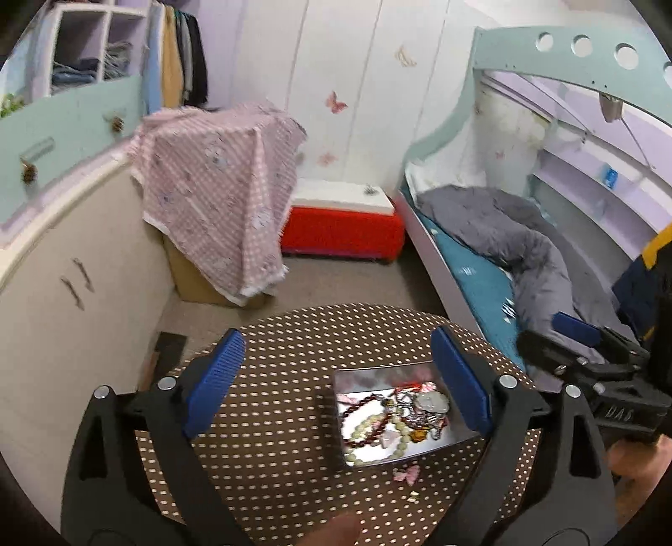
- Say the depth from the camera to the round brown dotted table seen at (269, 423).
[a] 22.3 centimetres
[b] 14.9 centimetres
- a
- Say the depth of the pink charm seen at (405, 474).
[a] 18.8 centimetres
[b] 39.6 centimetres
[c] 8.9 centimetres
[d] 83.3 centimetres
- a
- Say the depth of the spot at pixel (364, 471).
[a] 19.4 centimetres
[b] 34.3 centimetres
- a
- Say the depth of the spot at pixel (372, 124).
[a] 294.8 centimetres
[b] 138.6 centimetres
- b
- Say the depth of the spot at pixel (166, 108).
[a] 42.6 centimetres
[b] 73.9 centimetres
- b
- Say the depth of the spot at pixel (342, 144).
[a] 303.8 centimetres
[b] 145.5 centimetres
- b
